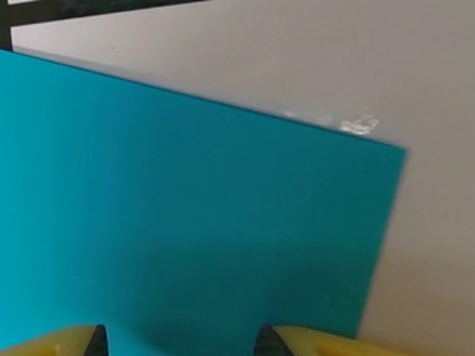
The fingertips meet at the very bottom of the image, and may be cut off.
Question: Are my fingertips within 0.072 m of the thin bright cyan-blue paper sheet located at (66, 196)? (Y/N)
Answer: Y

